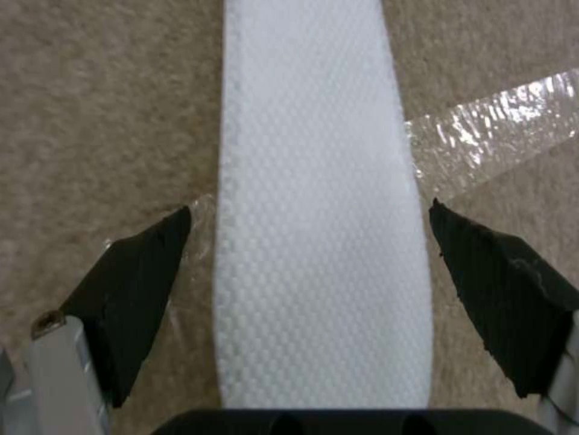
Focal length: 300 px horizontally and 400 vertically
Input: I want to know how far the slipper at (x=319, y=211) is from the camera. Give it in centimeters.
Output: 11.7cm
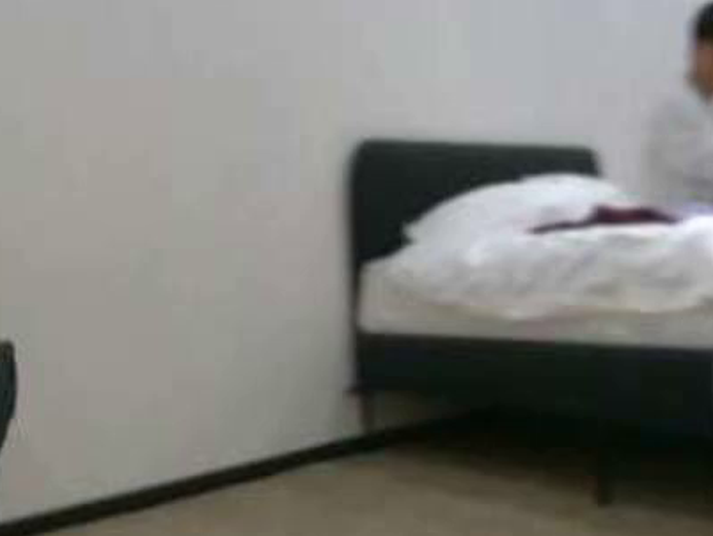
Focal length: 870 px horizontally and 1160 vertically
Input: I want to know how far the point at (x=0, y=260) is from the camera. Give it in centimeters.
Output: 230.9cm
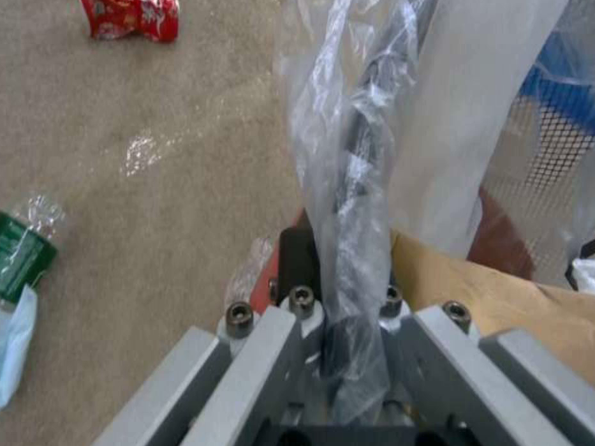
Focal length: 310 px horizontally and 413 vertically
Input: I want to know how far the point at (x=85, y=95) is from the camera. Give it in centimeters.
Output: 44.2cm
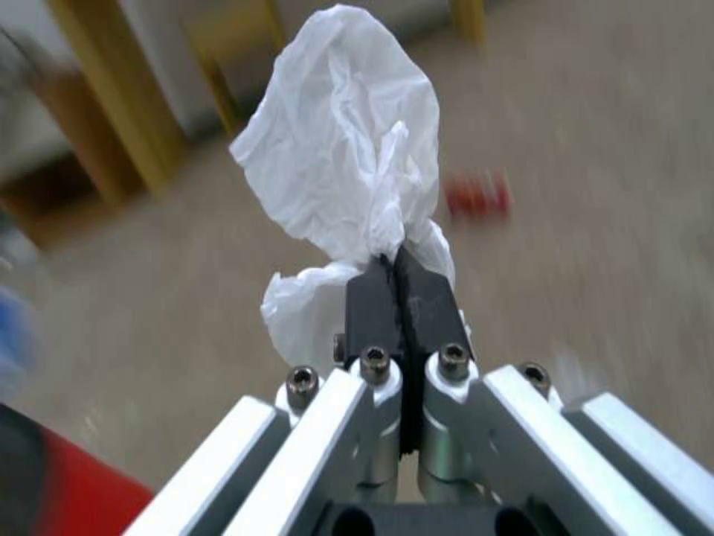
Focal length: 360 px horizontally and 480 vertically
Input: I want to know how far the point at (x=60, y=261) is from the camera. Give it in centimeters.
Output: 138.4cm
